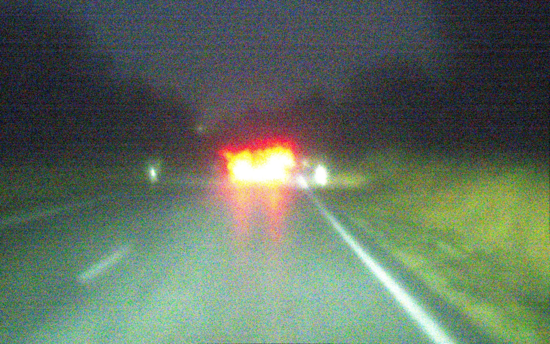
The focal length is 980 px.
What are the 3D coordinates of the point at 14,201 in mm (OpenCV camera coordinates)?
(-8448, 1066, 32013)

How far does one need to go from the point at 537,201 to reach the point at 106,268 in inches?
443

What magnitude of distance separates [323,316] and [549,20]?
53.5 feet

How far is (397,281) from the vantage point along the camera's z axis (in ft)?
39.4

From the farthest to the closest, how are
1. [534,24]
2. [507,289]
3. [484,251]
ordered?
1. [534,24]
2. [484,251]
3. [507,289]

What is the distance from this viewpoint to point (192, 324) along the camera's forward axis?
29.1 feet

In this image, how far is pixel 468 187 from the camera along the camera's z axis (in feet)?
92.6

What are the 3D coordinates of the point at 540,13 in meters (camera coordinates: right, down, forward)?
(6.54, -3.76, 23.96)

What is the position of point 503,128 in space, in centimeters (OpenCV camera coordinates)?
(692, -121, 2954)

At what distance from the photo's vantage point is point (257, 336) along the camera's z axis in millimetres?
8337

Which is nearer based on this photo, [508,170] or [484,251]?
[484,251]

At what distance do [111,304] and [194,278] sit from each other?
2391 millimetres

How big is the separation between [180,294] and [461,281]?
147 inches

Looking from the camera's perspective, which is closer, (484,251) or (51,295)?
(51,295)

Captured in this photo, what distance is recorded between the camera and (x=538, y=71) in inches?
954

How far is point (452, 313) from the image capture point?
31.7 ft

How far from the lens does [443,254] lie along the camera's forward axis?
1544 centimetres

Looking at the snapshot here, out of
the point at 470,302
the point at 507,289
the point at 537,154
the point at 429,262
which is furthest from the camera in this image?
the point at 537,154

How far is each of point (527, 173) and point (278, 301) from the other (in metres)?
15.4

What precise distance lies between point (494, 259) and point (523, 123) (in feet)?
39.5

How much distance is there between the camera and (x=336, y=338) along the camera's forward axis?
815 cm

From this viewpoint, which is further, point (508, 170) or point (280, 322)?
point (508, 170)

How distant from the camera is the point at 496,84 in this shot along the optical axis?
99.6 ft
